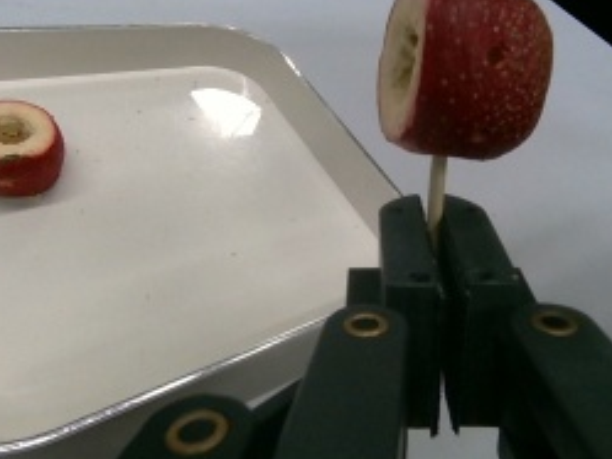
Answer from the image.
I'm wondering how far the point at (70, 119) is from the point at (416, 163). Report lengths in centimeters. 14.1cm
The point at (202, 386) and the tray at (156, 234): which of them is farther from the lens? The tray at (156, 234)
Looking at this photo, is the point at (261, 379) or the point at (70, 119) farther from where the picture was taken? The point at (70, 119)
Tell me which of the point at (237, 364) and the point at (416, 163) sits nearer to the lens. The point at (237, 364)
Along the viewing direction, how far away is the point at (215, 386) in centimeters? 14.5cm
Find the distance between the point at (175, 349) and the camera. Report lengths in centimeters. 15.1cm
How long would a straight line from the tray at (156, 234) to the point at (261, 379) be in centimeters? 5.8cm
